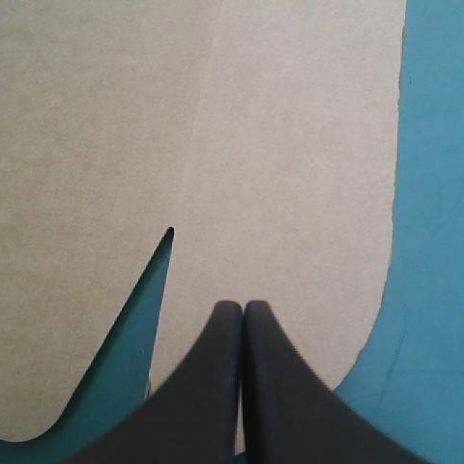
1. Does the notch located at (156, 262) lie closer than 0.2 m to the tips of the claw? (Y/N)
Y
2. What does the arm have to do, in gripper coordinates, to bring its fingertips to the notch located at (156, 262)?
left 0.036 m, down 0.020 m and forward 0.080 m
